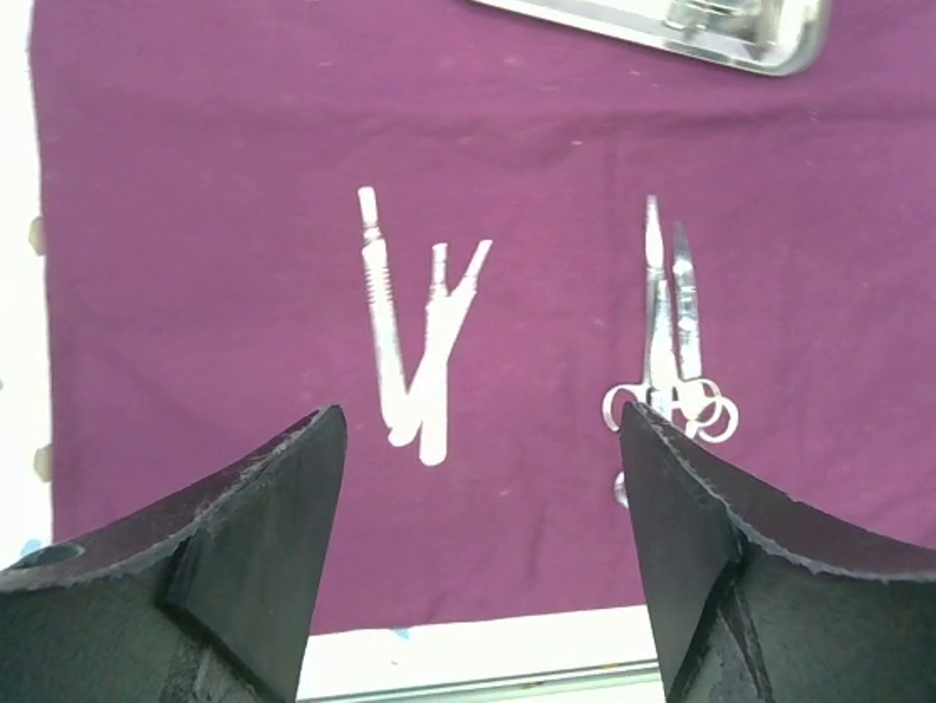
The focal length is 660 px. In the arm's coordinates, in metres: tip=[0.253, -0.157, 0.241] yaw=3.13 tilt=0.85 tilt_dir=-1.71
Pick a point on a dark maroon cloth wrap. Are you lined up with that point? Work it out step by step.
Dark maroon cloth wrap: pixel (247, 61)
Going straight down, the gripper lands at: (442, 350)
Error right in the picture ≈ -0.107 m
Error up in the picture ≈ 0.158 m
Picture right, in the arm's axes = (cos(yaw), sin(yaw)) = (cos(3.13), sin(3.13)) = (-1.000, 0.012)
Picture up, in the arm's axes = (-sin(yaw), cos(yaw)) = (-0.012, -1.000)
Move = error right × picture right + error up × picture up = -0.107 × (-1.000, 0.012) + 0.158 × (-0.012, -1.000) = (0.105, -0.159) m
New position = tip + move = (0.253, -0.157) + (0.105, -0.159) = (0.358, -0.316) m
Length of the move = √(0.105² + (-0.159)²) = 0.191 m
Lined up (within 0.02 m)? 0.191 ≥ 0.02, so no
